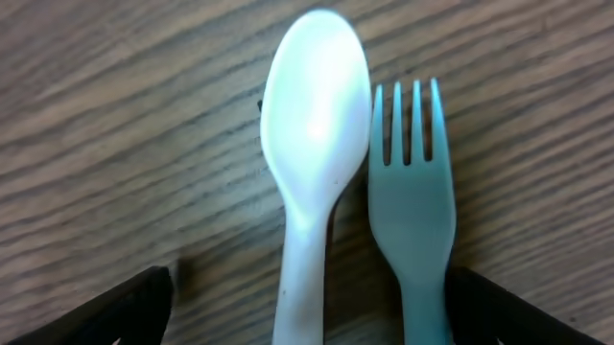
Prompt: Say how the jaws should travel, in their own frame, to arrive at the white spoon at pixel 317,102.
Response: Right 4 mm; up 52 mm; forward 19 mm.

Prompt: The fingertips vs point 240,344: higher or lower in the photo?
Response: Higher.

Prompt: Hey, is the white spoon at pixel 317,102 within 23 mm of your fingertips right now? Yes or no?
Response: No.

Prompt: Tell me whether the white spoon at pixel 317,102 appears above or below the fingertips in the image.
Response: Above.

